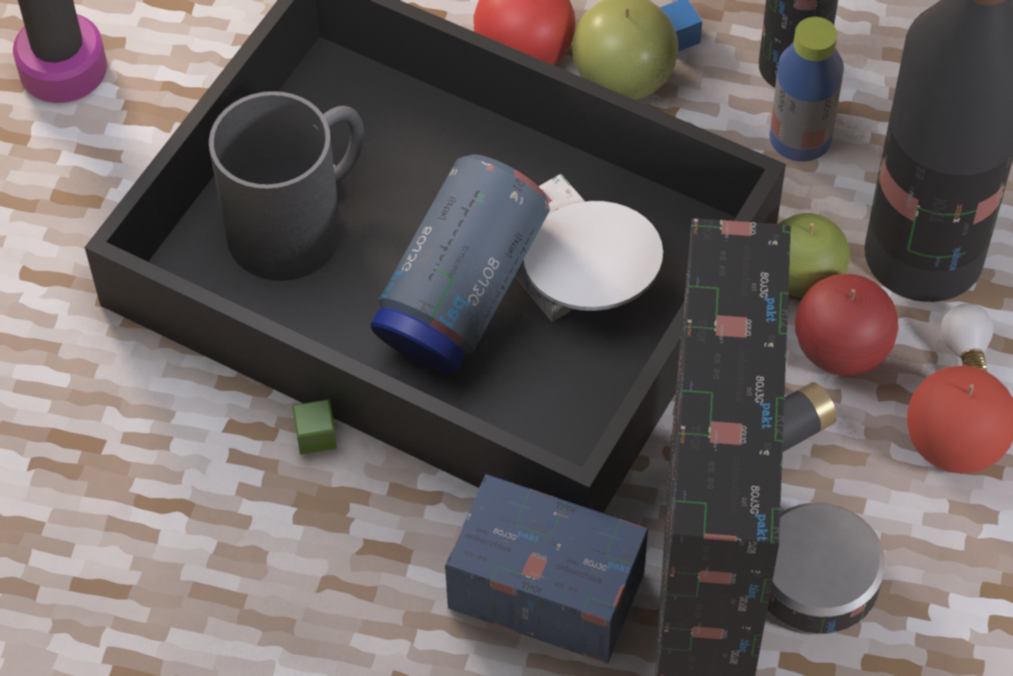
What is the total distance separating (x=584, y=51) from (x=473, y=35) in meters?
0.09

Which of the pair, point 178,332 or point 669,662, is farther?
point 178,332

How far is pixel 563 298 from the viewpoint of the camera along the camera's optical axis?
1722 millimetres

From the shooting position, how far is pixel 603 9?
1.83m

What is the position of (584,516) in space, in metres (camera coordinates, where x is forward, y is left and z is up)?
(1.605, -0.051, -0.117)

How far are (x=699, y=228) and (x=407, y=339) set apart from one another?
1.015 feet

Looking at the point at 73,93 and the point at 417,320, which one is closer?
the point at 417,320

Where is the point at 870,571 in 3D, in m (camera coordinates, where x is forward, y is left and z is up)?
(1.614, -0.240, -0.154)

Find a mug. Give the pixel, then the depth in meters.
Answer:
(275, 153), 1.787 meters

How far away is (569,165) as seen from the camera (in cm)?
183.5

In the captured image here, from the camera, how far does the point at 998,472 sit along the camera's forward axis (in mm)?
1694

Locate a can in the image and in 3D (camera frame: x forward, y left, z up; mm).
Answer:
(825, 569), at (1615, -211, -153)

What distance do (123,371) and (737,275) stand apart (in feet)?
1.71

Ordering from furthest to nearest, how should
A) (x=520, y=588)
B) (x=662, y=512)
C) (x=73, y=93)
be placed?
(x=73, y=93)
(x=662, y=512)
(x=520, y=588)

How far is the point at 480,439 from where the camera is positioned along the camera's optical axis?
5.352 ft

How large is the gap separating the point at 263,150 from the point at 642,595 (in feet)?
1.42

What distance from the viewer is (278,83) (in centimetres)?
187.1

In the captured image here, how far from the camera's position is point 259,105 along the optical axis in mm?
1737

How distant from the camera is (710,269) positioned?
1.43 m
